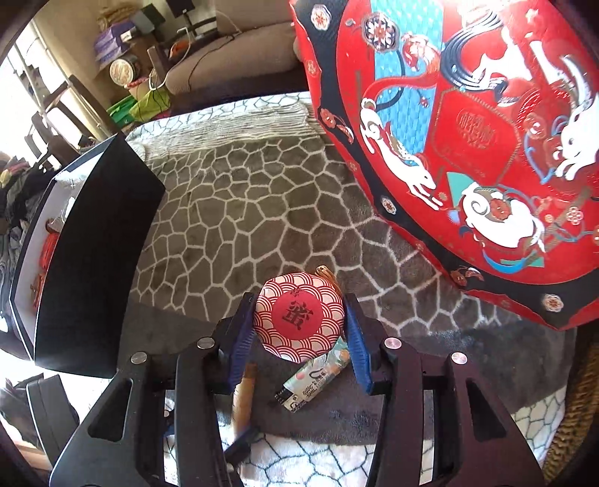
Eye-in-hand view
1. Looking at this photo, what's the depth of the point at (201, 188)?
approx. 27.4cm
2. Compared with the point at (297, 402), is the green bag located at (151, 104) farther from the camera? Answer yes or no.
yes
3. dist the plush rug located at (240, 232) to the green bag located at (151, 104)?
approx. 123.9cm
4. the point at (190, 338) or the plush rug located at (240, 232) nearer to camera
the point at (190, 338)
5. Now find how far the point at (201, 188) is from the point at (190, 338).
approx. 18.2cm
